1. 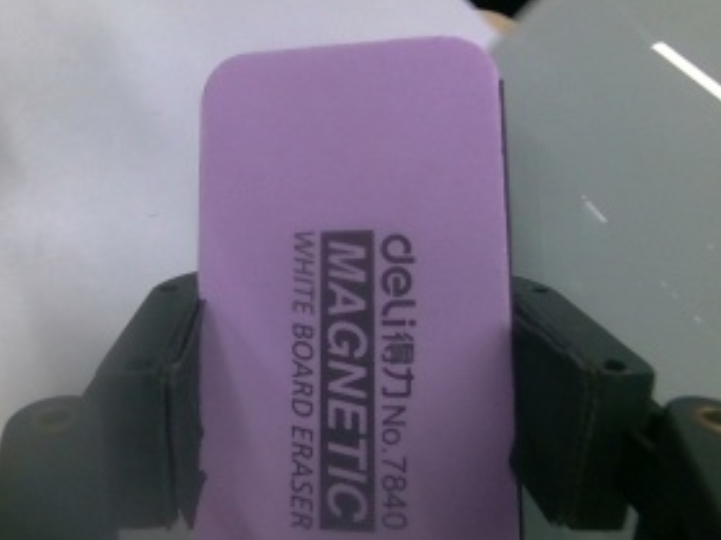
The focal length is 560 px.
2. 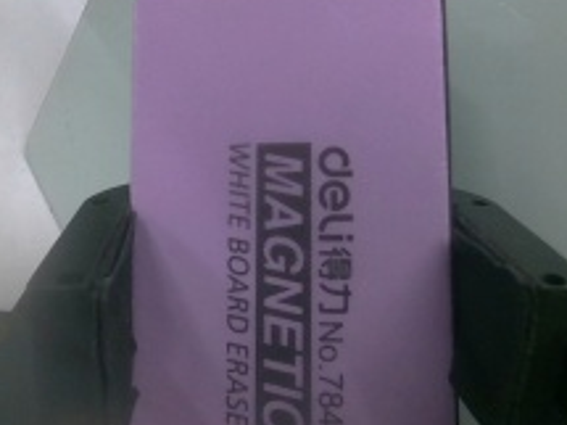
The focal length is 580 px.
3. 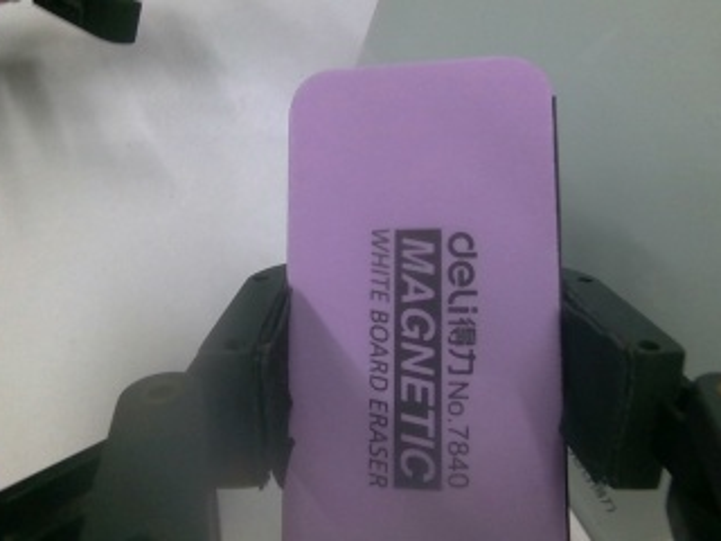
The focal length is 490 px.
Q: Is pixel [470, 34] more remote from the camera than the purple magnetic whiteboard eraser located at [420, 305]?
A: yes
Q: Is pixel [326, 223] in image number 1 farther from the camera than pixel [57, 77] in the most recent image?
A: no
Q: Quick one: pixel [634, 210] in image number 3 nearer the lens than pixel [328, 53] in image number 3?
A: yes
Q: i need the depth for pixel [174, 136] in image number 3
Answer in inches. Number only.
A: 10.4
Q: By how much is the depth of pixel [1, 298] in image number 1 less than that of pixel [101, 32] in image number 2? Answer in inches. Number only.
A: 1.5
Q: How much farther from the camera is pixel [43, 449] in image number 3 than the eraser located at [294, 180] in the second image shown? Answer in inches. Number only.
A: 3.8
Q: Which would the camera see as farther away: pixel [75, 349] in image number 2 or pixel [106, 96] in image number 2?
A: pixel [106, 96] in image number 2
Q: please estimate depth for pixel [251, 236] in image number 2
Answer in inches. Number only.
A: 3.0
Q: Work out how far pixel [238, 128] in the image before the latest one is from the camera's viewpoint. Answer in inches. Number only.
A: 3.1
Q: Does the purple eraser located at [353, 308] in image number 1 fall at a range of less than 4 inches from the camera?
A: yes
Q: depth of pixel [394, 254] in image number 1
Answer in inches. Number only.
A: 3.0
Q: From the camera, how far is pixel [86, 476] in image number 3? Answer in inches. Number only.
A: 2.5
